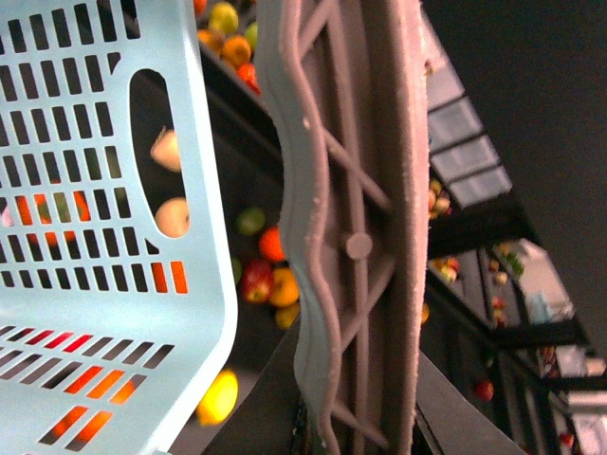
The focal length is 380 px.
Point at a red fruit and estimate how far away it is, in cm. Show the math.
Pixel: (256, 282)
Edges: (257, 258), (257, 302)
Apparent span = 302 - 258 = 44 px
True span ≈ 9.1 cm
Depth = focal length * true span / apparent span = 380 * 9.1 / 44 = 78.6 cm
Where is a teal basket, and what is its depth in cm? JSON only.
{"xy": [131, 393], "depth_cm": 22.1}
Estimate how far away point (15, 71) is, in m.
0.24
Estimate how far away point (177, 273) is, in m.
0.26
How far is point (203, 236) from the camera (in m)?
0.25
